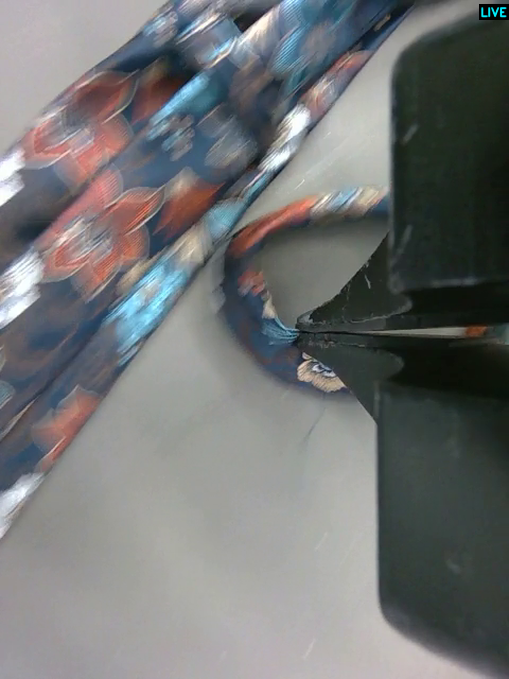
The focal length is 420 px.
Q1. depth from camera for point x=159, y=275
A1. It's about 14.2 centimeters away.

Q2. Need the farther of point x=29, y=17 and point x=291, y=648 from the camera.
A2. That would be point x=291, y=648.

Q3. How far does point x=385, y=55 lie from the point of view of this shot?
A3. Depth: 16.5 centimeters.

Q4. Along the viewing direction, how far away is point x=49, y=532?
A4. About 14.0 centimeters from the camera.

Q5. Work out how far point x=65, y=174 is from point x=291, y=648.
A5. It's about 20.9 centimeters.

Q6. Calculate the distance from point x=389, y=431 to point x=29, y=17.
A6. Around 15.5 centimeters.

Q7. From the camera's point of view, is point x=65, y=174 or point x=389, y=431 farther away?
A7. Point x=65, y=174, by depth.

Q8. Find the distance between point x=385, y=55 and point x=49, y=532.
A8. Around 21.9 centimeters, point to point.

